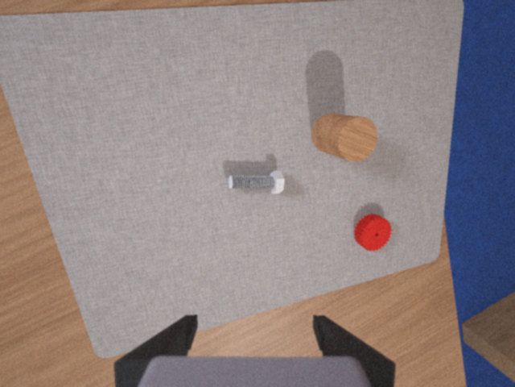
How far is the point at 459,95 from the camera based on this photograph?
4.986ft

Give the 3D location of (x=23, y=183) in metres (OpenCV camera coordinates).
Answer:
(-0.239, -0.009, 0.320)

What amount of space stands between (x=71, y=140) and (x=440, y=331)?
0.673m

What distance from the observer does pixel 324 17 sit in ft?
1.178

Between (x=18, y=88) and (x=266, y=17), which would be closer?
(x=18, y=88)

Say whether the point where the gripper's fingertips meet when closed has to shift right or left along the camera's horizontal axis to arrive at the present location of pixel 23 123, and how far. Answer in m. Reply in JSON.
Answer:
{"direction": "left", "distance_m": 0.225}

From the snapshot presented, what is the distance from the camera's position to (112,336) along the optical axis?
0.395m

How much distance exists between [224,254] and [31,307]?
22.6cm

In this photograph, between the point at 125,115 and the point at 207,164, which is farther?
the point at 207,164

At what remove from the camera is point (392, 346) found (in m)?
0.561

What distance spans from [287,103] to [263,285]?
247 millimetres

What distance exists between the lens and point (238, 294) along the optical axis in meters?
0.432

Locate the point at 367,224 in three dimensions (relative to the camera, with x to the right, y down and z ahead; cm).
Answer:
(15.6, 4.4, 44.2)

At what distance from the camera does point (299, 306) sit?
1.551 ft

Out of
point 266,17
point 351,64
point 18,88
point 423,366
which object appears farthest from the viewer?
point 423,366

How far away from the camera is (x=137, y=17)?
30.7cm

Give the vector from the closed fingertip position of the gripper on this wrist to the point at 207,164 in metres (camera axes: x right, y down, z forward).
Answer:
(-0.058, -0.090, 0.230)

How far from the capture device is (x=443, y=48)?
0.417 metres

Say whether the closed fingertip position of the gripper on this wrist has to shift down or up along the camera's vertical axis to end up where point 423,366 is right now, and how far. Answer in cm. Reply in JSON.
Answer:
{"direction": "down", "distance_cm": 27.9}

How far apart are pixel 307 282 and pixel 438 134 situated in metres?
0.287

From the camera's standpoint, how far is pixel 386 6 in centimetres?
37.7

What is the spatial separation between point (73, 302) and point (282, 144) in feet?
1.022

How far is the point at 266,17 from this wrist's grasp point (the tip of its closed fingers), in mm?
320

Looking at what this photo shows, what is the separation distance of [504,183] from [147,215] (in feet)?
6.858

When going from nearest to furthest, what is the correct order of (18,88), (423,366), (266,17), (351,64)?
(18,88) → (266,17) → (351,64) → (423,366)

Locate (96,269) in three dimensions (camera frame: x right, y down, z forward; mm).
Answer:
(-187, 88, 365)
